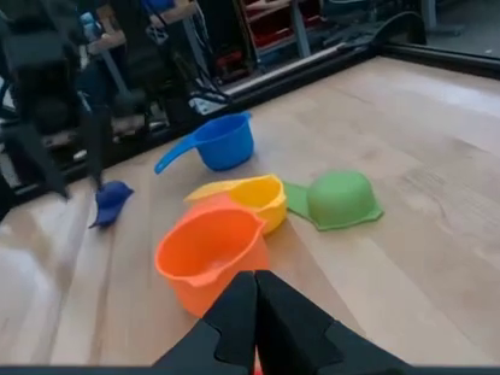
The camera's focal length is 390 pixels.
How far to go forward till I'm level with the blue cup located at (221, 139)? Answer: ~0.398 m
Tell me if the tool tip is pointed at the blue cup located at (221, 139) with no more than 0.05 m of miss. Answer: Yes
